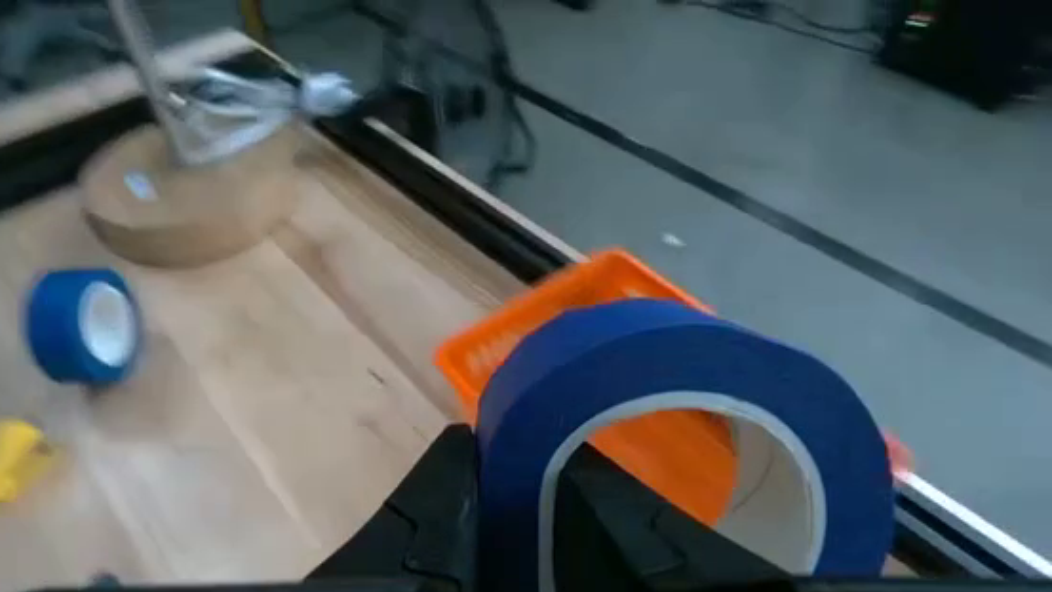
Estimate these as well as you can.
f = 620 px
For this image, determine the depth of the blue tape roll @ (82, 315). Roughly is fine.
The blue tape roll @ (82, 315) has a depth from the camera of 0.31 m.
Is the breadth of the blue tape roll @ (82, 315) smaller than 0.03 m?
No.
